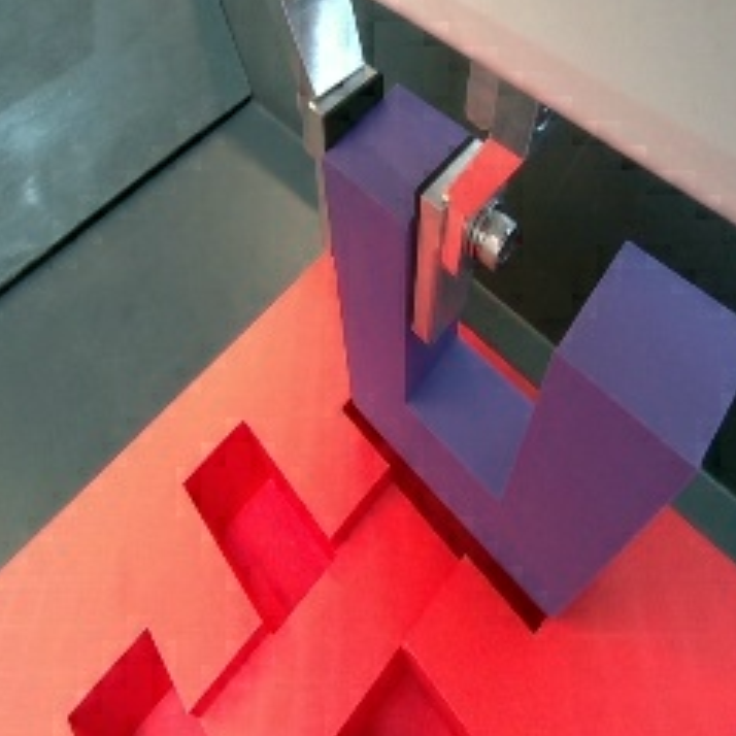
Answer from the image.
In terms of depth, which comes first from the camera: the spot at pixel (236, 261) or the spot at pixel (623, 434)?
the spot at pixel (623, 434)
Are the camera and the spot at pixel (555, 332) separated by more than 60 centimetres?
no
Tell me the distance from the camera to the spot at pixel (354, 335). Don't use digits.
seventeen centimetres
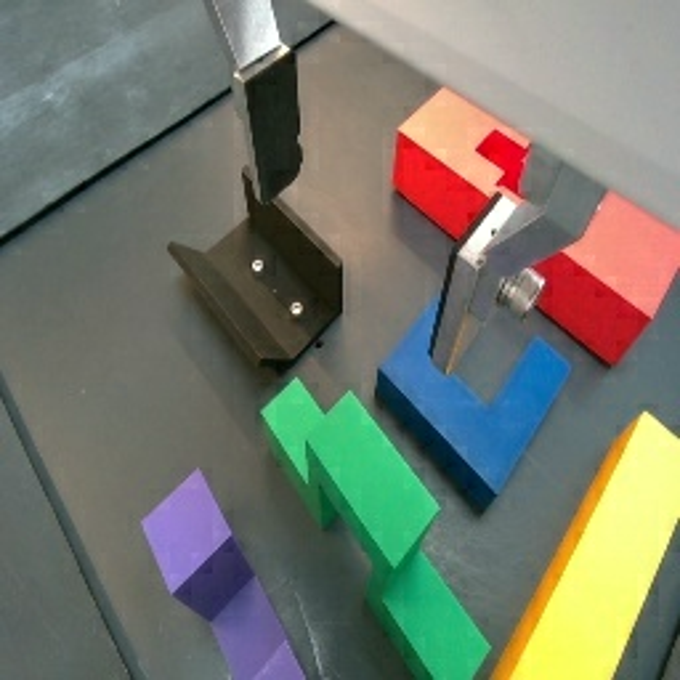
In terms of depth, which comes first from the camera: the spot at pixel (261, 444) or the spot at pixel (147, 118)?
the spot at pixel (261, 444)
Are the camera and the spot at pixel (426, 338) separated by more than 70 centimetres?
no
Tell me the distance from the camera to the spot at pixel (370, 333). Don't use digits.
thirty-five centimetres
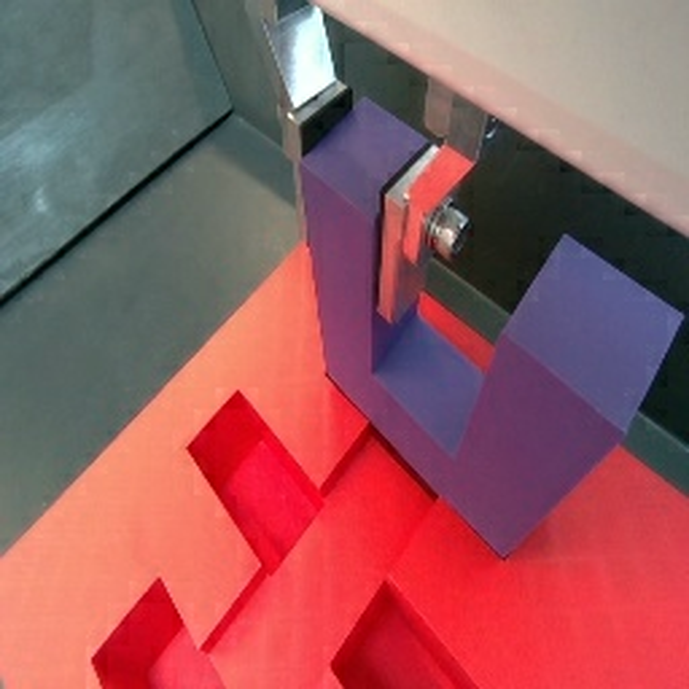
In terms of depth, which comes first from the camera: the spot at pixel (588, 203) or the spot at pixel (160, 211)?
the spot at pixel (588, 203)
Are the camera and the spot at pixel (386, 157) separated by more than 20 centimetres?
no
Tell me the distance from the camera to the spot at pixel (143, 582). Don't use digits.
eighteen centimetres
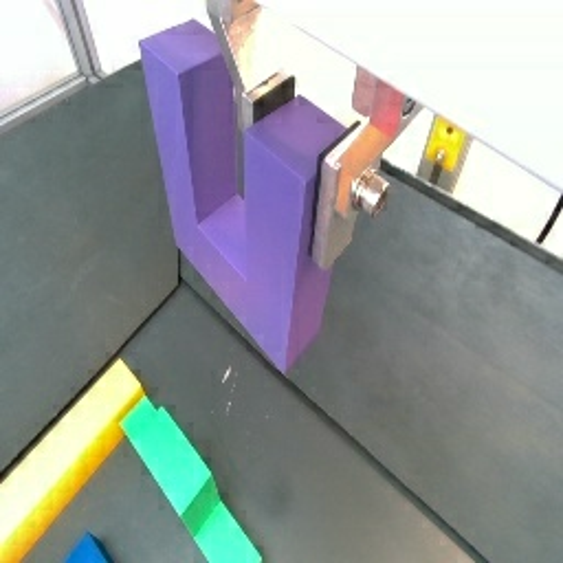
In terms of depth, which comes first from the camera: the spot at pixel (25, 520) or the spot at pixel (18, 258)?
the spot at pixel (25, 520)
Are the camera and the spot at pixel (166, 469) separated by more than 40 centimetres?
no
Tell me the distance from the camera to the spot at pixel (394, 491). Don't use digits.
thirty-four centimetres
